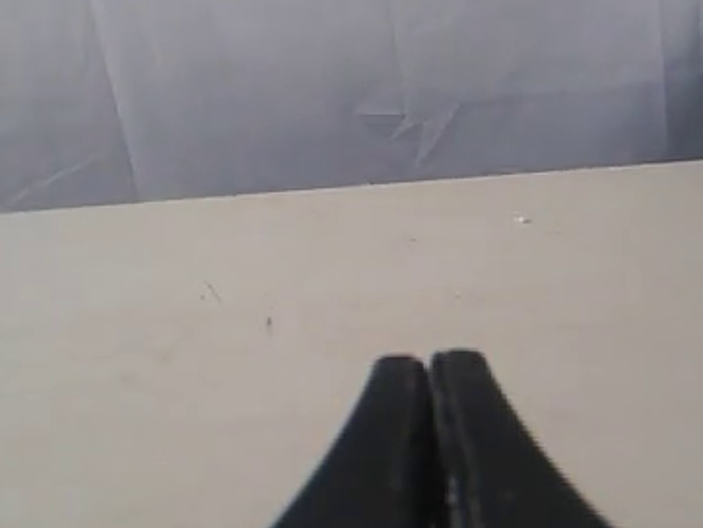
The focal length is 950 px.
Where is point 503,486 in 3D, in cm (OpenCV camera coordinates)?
(1.3, 1.9, 8.6)

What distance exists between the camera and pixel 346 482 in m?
0.088

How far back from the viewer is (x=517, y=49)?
801 millimetres

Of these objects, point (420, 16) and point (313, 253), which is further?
point (420, 16)

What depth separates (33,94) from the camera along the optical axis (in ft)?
2.845

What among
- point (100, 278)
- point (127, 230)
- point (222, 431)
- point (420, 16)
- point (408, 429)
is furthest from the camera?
point (420, 16)

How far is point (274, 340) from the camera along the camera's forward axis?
1.814 ft

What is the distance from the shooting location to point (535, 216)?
65.7cm

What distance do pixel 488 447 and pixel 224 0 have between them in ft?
2.494

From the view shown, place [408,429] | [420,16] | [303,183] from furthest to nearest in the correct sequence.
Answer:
[303,183]
[420,16]
[408,429]

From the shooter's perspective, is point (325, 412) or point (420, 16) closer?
point (325, 412)

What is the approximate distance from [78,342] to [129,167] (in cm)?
35.4

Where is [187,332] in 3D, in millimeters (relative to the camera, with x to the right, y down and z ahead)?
(-94, 39, 569)

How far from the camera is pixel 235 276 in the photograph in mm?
625

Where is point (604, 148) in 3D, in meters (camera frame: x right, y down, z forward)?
(0.228, -0.103, 0.842)

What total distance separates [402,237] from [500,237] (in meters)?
0.066

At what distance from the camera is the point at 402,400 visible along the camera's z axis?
0.338 feet

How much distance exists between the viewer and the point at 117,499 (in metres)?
0.451

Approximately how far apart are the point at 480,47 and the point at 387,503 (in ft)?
2.479

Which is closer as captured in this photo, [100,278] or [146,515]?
[146,515]

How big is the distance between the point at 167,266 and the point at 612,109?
0.416 m

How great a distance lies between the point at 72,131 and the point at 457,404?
2.741ft

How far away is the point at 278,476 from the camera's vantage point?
451 mm
